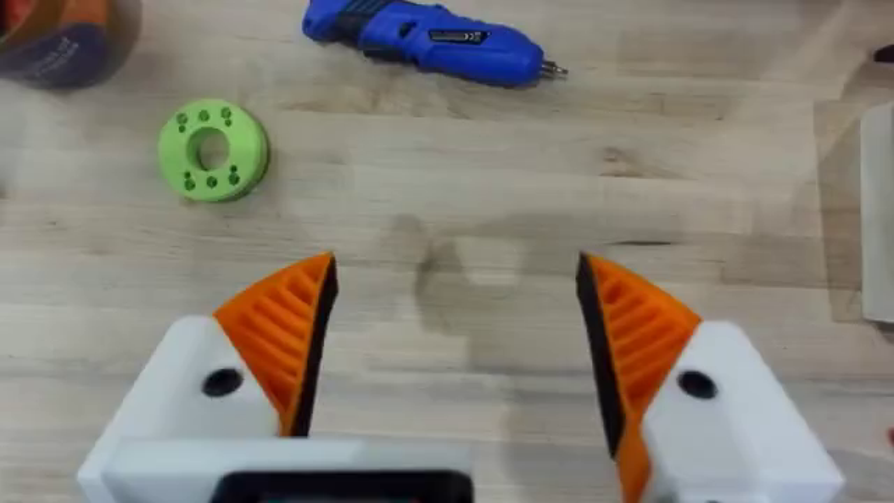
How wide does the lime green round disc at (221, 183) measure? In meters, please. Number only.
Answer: 0.092
